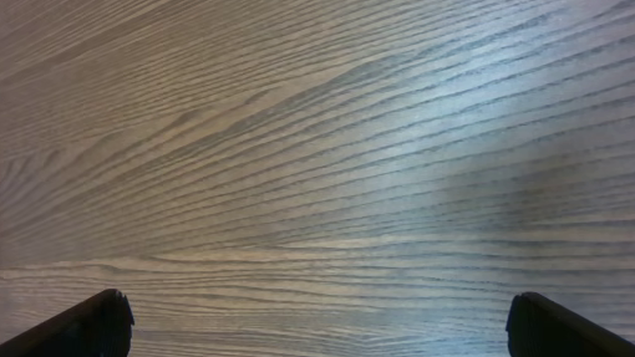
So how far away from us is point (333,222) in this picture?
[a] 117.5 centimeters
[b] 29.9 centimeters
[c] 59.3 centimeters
[b]

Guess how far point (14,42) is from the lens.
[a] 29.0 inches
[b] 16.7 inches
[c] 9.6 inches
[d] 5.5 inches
[b]

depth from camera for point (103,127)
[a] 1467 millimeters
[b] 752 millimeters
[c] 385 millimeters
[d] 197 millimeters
[c]

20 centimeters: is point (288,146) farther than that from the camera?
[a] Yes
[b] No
[a]

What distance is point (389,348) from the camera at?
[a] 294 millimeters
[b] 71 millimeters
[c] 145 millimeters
[a]

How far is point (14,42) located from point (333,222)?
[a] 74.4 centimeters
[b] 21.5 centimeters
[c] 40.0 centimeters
[c]

